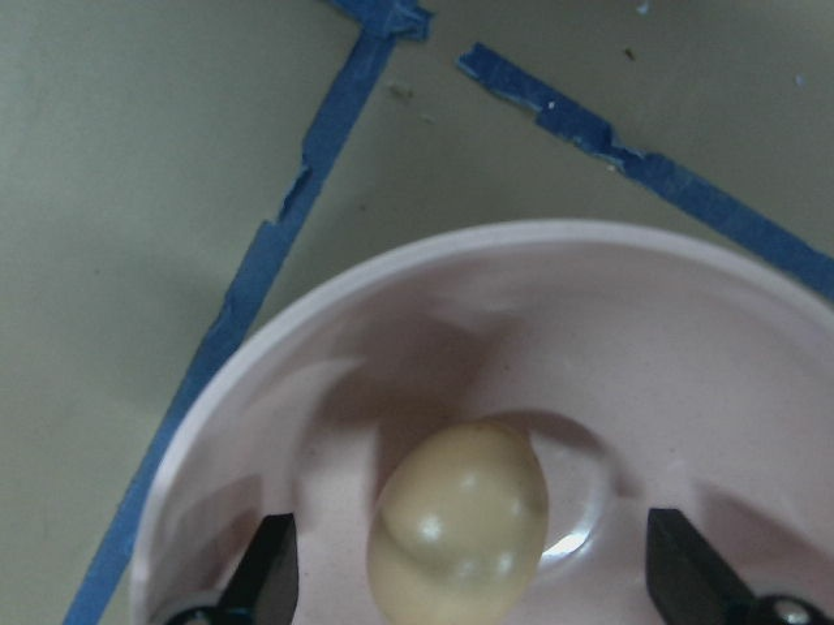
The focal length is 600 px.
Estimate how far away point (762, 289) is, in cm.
10.5
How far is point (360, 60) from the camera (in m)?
0.16
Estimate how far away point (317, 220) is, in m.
0.17
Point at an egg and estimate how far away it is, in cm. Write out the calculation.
Pixel: (459, 527)
Endpoints: (373, 522), (546, 522)
Size in the image = 546 - 373 = 173 px
True size ~ 4.2 cm
Distance from the camera = focal length * true size / size in the image = 600 * 4.2 / 173 = 14.6 cm
